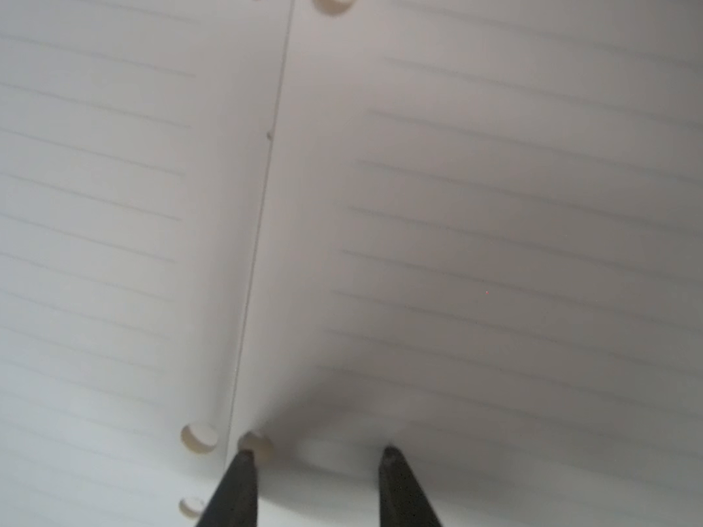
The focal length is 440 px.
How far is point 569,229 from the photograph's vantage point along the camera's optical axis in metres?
0.084

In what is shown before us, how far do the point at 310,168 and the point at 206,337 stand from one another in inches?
1.61

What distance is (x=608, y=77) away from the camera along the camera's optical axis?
75mm

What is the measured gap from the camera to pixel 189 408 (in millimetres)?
100

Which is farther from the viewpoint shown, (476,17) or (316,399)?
(316,399)

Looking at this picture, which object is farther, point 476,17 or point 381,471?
point 381,471

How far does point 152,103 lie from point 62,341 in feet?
0.178

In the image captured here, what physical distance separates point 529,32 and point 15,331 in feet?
0.387

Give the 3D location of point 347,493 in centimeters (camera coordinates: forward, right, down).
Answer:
(10.5, -0.1, 4.9)

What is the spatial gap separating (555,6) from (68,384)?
121 millimetres

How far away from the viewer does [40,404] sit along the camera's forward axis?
3.97 inches

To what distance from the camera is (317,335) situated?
0.093 metres

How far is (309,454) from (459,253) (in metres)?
0.055

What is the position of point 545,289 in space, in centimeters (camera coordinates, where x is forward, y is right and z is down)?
(8.8, 3.7, 0.4)

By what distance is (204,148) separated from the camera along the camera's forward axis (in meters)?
0.081

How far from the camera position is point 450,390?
3.77 inches

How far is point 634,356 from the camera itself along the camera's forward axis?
9.1 cm

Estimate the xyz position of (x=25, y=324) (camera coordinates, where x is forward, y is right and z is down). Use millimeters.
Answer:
(94, -72, 12)

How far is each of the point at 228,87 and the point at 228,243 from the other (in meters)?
0.028

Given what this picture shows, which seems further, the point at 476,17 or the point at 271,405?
the point at 271,405

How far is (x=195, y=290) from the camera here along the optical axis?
0.090m
